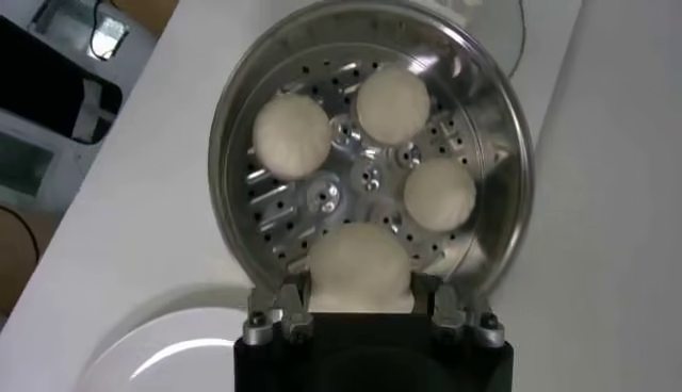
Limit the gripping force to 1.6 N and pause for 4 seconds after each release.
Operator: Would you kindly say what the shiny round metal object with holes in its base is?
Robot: A steamer basket
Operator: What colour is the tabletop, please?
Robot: The tabletop is white.
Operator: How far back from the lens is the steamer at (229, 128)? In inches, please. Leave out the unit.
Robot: 11.7
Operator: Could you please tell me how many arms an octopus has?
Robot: An octopus has eight arms.
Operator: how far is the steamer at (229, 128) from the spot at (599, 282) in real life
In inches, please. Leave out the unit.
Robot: 26.2
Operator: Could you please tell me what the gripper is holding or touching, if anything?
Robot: A pale round bun
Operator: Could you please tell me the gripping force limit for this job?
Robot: 1.6 N
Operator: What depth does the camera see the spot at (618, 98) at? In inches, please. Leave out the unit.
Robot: 25.7
